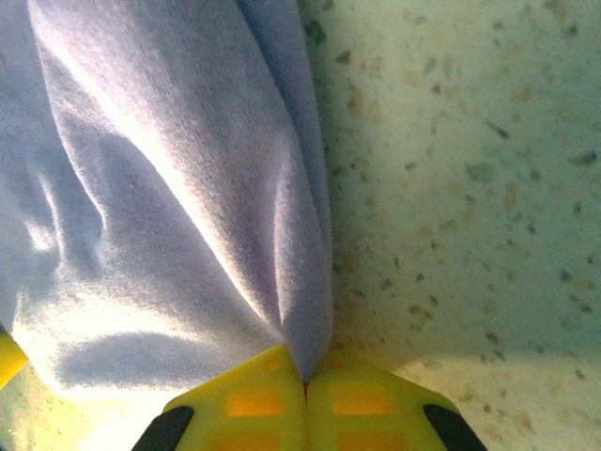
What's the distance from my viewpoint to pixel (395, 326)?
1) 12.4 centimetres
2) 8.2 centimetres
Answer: 2
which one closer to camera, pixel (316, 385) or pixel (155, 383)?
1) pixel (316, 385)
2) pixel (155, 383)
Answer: 1
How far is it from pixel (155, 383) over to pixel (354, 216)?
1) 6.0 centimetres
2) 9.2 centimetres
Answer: 2
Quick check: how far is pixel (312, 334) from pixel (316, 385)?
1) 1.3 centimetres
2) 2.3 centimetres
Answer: 1
